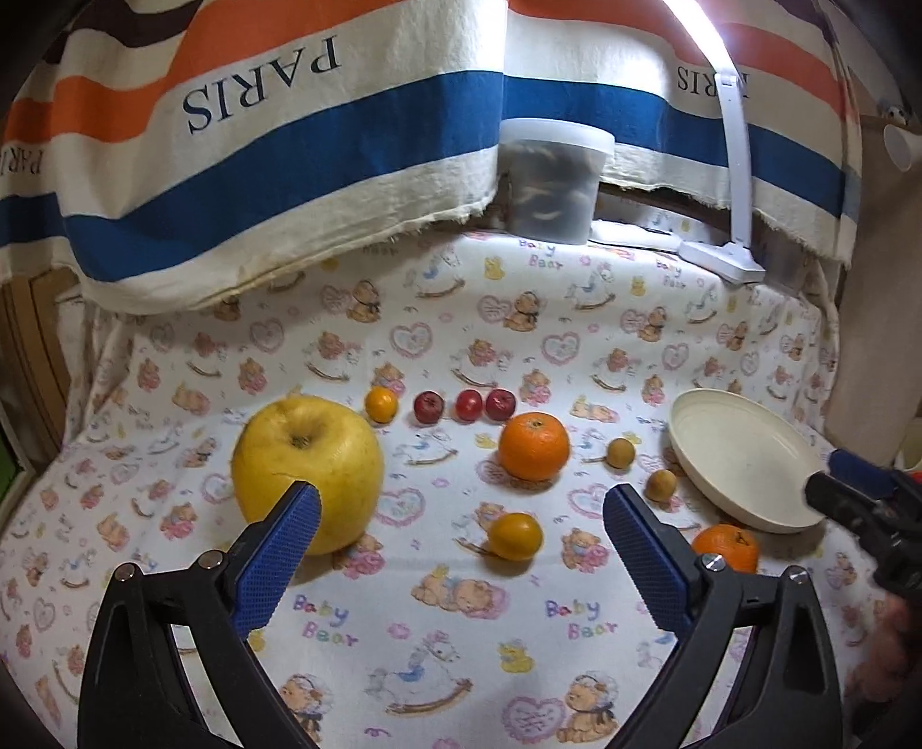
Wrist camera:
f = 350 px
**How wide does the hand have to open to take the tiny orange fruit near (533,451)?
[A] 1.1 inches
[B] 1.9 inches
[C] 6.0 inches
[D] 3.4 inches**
B

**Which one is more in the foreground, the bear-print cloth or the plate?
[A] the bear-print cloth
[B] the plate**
A

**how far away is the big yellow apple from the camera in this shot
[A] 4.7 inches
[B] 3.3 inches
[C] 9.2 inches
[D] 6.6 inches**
D

